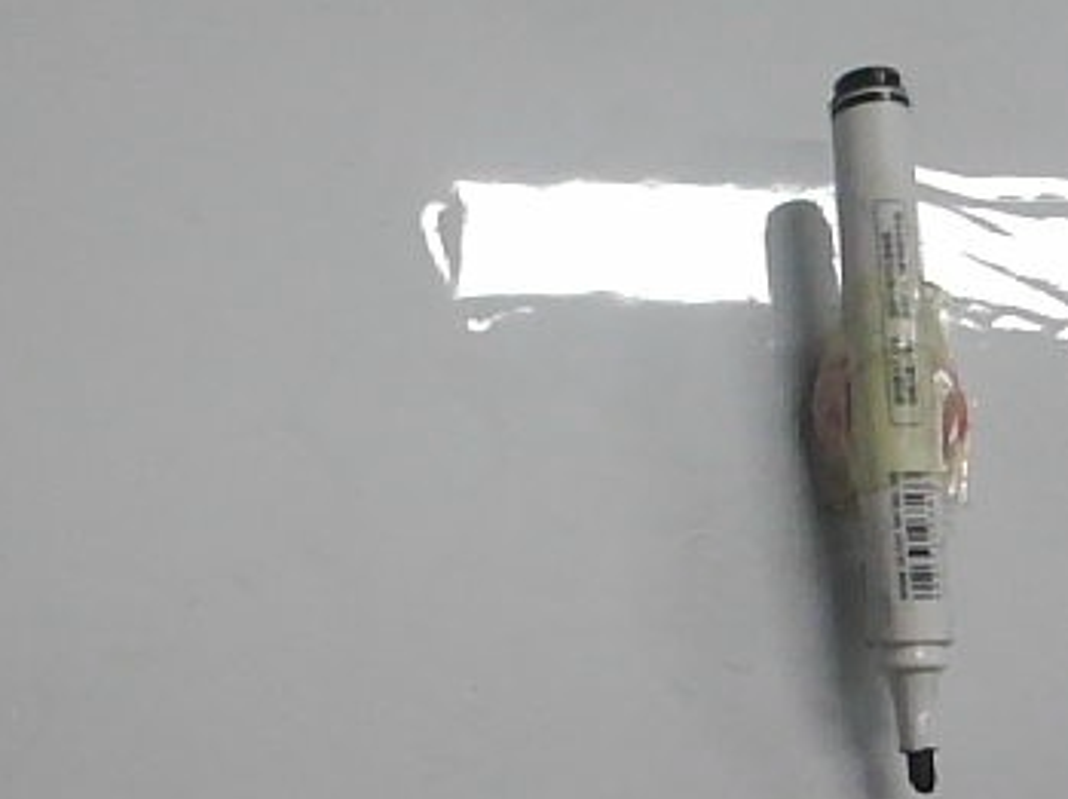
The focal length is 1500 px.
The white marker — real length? 13.8 cm
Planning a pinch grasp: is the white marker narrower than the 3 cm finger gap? yep
